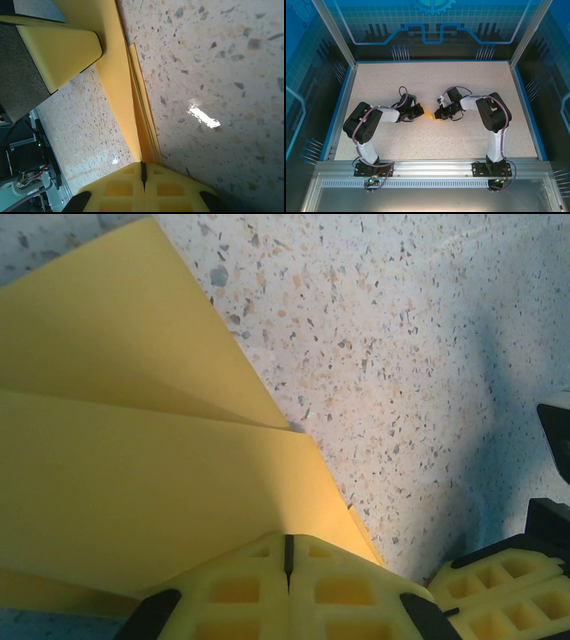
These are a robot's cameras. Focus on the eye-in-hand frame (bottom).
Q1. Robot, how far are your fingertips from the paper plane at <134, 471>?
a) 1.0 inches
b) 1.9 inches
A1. b)

